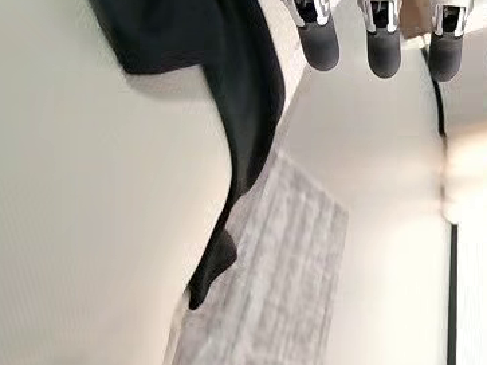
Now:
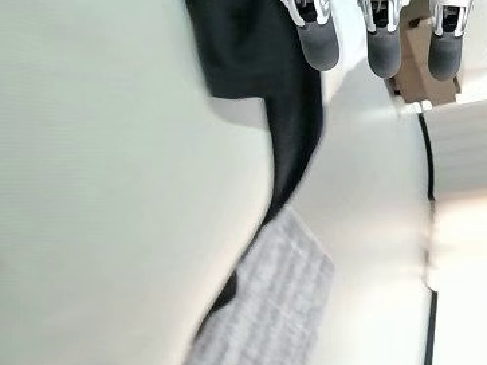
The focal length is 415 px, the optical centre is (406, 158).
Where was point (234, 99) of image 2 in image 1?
[158, 73]
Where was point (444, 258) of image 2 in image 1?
[461, 191]
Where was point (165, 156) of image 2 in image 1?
[92, 148]
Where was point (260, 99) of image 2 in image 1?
[196, 67]
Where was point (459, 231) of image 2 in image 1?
[474, 163]
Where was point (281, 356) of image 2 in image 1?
[304, 300]
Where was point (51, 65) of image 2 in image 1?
out of view
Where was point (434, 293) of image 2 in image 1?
[453, 226]
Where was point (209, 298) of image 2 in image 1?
[184, 276]
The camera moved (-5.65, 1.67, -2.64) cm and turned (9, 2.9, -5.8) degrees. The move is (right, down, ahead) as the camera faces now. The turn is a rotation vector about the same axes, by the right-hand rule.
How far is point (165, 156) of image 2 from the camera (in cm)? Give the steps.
Match in image 1: (92, 148)
Lens distortion: small
Without the rotation = (92, 148) rotated by (-9, -2.9, 5.8) degrees = (56, 180)
Shift in x = 56 - 165 = -109 px
Pixels from centre = 56 - 406 = -350 px
Depth = (focal length * move right - pixels from centre * move ahead) / shift = (415 * (-5.65) - (-350) * (-2.64)) / (-109) = (-2344.75 - 924) / (-109) = -3268.75 / (-109) = 30.0 cm
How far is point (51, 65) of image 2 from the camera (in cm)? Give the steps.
Match in image 1: out of view, so can't triangulate
Estimated depth ~ 23.6 cm
